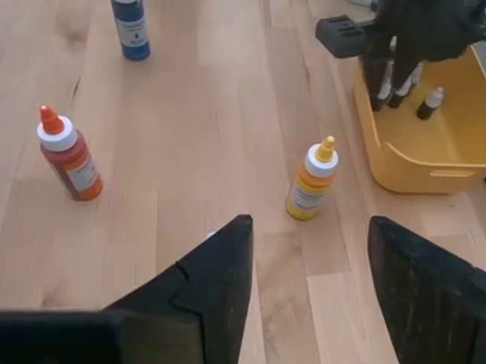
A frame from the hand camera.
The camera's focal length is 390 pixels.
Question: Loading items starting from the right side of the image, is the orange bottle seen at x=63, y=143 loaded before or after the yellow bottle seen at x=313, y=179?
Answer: after

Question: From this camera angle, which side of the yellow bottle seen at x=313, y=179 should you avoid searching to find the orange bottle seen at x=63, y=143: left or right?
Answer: right

